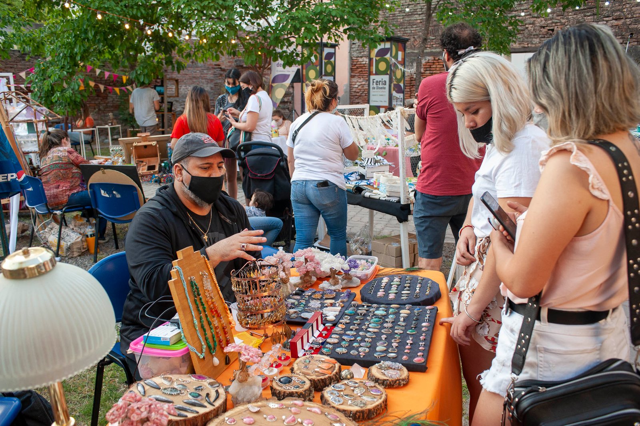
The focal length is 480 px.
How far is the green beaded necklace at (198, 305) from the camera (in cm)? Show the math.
Edge pixels: (190, 276), (215, 351)
Real size ≈ 26.3 cm
Size in pixels = √((215 − 190)² + (351 − 276)²) = 79 px
Depth = focal length × real size ÷ size in pixels = 480 × 26.3 ÷ 79 = 159.8 cm
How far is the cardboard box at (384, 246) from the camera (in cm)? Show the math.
Edge pixels: (371, 247), (401, 247)
Real size ≈ 29.8 cm
Size in pixels = 401 − 371 = 30 px
Depth = focal length × real size ÷ size in pixels = 480 × 29.8 ÷ 30 = 476.8 cm
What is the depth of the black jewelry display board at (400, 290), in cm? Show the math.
Edge pixels: (360, 290), (440, 293)
Real size ≈ 36.9 cm
Size in pixels = √((440 − 360)² + (293 − 290)²) = 80 px
Depth = focal length × real size ÷ size in pixels = 480 × 36.9 ÷ 80 = 221.4 cm
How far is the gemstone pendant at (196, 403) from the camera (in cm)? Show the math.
Edge pixels: (182, 401), (206, 405)
Real size ≈ 6.4 cm
Size in pixels = √((206 − 182)² + (405 − 401)²) = 24 px
Depth = focal length × real size ÷ size in pixels = 480 × 6.4 ÷ 24 = 128.0 cm
